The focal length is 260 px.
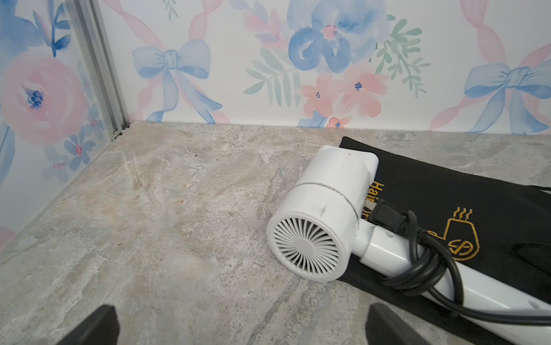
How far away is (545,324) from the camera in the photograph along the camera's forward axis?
180 millimetres

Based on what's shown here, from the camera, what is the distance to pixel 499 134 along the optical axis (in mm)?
463

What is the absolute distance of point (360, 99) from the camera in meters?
0.48

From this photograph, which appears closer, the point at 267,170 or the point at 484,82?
the point at 267,170

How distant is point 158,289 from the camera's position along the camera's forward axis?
0.695ft

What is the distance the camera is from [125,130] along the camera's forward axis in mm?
446

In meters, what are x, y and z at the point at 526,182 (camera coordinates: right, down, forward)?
(0.306, 0.011, 0.363)

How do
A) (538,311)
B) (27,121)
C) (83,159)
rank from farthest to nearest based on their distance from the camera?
(83,159) → (27,121) → (538,311)

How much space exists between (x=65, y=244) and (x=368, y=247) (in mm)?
287

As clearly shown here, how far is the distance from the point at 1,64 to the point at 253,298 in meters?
0.40

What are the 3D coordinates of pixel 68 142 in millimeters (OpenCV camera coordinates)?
(-340, -46, 382)

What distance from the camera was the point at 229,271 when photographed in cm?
23.1

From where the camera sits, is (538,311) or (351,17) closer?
(538,311)

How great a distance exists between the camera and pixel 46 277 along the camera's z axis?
0.691 ft

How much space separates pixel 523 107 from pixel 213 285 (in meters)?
0.58

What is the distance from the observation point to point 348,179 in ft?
0.80

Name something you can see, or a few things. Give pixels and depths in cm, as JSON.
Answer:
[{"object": "white hair dryer", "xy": [318, 227], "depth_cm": 19.7}]

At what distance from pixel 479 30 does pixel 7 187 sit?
69.5 centimetres
